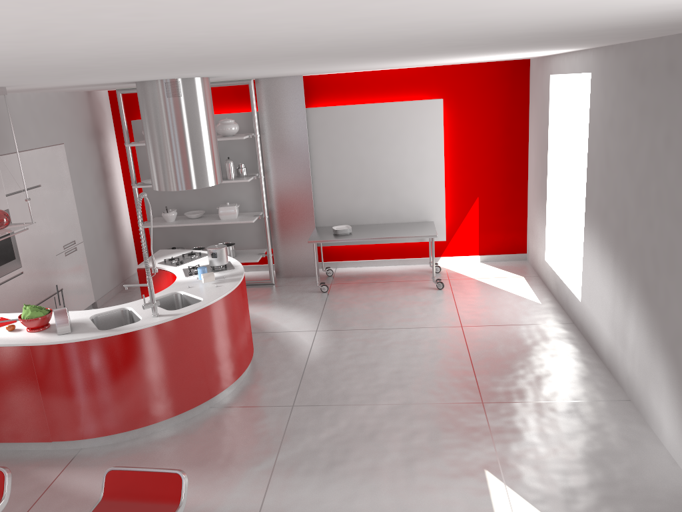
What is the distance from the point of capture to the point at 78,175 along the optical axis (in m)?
7.07

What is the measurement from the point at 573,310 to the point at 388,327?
6.09ft

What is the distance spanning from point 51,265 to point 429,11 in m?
6.11

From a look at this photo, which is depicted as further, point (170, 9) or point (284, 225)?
point (284, 225)

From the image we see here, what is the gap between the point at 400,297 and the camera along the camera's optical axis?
699 centimetres

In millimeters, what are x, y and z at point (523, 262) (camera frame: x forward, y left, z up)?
(7933, -2456, -85)

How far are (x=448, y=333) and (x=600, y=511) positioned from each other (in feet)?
8.63

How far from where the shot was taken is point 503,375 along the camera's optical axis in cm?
501

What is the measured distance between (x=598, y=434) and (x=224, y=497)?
2567mm

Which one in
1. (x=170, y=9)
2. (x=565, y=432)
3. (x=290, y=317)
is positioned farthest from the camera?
(x=290, y=317)

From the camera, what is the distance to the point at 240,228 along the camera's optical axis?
7946mm

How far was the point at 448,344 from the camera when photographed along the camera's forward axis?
18.6 ft

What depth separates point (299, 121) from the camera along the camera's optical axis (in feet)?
24.3

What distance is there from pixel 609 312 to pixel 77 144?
239 inches

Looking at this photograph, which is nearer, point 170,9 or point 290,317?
point 170,9

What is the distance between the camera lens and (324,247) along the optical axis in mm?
8230

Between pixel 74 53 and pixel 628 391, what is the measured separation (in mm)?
4378

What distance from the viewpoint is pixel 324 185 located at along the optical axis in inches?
302

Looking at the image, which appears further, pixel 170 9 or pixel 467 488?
pixel 467 488

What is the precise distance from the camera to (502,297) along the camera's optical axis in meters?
6.76

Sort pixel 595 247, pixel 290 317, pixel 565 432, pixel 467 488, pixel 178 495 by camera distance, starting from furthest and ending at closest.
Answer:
1. pixel 290 317
2. pixel 595 247
3. pixel 565 432
4. pixel 467 488
5. pixel 178 495

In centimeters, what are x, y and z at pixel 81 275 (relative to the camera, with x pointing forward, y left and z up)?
(705, 309, -23)

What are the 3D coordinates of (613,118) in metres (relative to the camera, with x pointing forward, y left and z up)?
(4.59, -2.12, 1.07)
